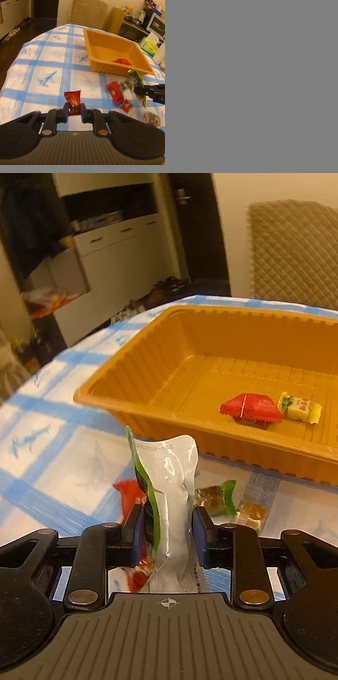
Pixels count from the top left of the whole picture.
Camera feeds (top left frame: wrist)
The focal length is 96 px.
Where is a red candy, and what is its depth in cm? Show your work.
Location: (73, 103)
Edge pixels: (72, 91), (74, 115)
Span in the image = sqrt((74 - 72)**2 + (115 - 91)**2) = 24 px
Physical span ~ 4.1 cm
Depth = focal length * physical span / span in the image = 96 * 4.1 / 24 = 16.4 cm
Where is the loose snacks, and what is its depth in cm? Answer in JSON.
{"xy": [116, 92], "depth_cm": 25.0}
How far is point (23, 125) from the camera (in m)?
0.062
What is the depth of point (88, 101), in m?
0.242
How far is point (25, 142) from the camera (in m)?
0.045
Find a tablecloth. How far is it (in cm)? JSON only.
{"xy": [46, 67], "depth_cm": 28.9}
